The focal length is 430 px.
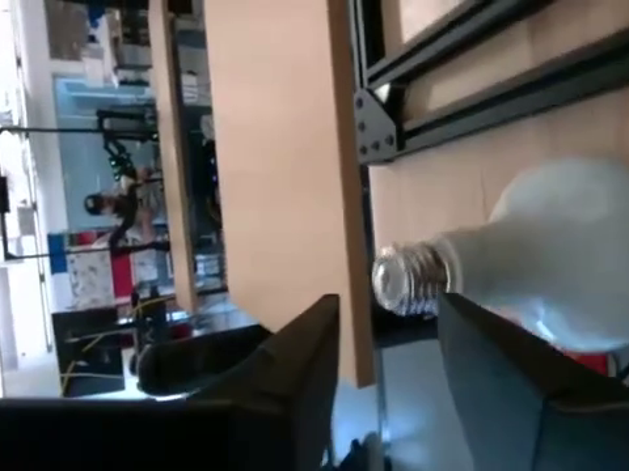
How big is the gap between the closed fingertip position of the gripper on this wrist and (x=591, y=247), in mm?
111

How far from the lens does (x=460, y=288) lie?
0.158m

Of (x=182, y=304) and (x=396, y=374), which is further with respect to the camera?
(x=182, y=304)

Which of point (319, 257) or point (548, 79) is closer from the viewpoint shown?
point (548, 79)

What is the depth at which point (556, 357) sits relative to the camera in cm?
6.6

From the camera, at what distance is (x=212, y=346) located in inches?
40.78

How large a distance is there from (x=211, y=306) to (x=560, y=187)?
323.9cm

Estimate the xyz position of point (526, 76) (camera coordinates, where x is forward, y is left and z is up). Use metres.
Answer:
(0.207, -0.108, 0.082)

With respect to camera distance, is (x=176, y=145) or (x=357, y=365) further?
(x=176, y=145)

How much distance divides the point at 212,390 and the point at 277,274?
2.310 feet

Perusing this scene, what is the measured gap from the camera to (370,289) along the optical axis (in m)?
0.516

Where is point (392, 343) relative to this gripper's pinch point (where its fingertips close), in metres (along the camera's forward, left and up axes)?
(1.024, -0.191, -0.273)

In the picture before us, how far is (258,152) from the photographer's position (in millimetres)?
801

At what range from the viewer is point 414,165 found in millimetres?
332

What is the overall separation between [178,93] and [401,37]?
2.083 metres

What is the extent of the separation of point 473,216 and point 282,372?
24.3 cm

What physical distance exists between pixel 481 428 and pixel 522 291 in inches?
4.21

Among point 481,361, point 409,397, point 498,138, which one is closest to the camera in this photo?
point 481,361

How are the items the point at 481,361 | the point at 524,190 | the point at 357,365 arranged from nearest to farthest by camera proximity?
1. the point at 481,361
2. the point at 524,190
3. the point at 357,365

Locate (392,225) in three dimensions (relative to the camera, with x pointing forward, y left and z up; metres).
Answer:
(0.367, -0.069, 0.009)

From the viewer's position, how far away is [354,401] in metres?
2.149

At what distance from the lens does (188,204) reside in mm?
2182

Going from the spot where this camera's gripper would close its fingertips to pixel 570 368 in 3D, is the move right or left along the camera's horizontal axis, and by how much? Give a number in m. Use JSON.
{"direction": "right", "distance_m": 0.019}

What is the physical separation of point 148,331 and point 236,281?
199.1 cm

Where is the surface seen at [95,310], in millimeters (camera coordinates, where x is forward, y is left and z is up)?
(2710, 1328, -460)

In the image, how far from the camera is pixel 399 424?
1800mm

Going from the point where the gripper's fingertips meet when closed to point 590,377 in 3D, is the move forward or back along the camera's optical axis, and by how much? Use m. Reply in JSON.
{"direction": "back", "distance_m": 0.048}
